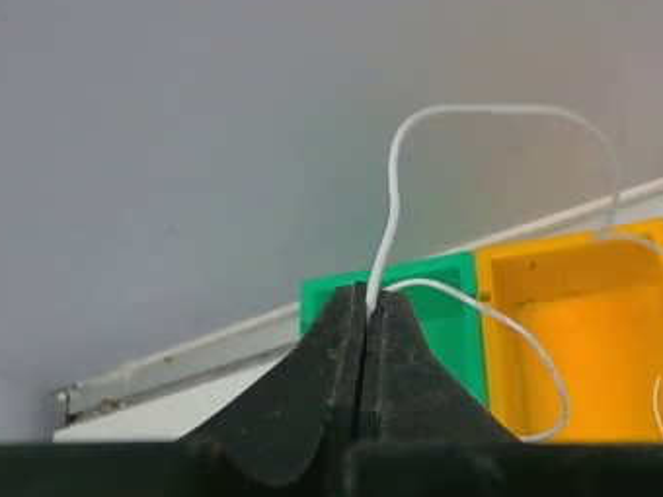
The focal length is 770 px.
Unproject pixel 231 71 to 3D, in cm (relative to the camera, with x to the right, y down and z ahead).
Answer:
(-5.2, -9.4, 40.6)

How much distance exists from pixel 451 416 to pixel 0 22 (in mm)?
346

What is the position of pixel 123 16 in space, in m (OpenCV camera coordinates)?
(-0.098, -0.111, 0.368)

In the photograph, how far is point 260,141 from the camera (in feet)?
1.494

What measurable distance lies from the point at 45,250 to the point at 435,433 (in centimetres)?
48.0

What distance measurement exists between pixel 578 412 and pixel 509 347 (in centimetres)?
6.4

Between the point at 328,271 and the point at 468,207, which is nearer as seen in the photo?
the point at 468,207

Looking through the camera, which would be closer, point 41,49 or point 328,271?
point 41,49

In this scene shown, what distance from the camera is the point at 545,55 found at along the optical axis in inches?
16.67

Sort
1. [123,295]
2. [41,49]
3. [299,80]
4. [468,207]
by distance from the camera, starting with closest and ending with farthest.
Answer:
[41,49] → [299,80] → [468,207] → [123,295]

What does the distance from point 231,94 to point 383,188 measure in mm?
136

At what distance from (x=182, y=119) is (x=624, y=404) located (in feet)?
1.062

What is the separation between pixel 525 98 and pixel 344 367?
15.14 inches

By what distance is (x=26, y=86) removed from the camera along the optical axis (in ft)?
1.303

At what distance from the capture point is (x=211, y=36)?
1.262 ft

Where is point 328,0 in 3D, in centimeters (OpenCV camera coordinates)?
(-0.1, -12.2, 37.4)

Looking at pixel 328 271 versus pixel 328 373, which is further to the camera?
pixel 328 271

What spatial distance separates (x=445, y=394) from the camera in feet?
0.299

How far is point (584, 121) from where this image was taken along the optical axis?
0.477 meters

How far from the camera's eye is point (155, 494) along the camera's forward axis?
0.113 feet

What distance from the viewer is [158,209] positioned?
1.632ft

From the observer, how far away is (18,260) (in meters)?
0.523

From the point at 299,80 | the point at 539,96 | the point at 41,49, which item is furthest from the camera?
the point at 539,96
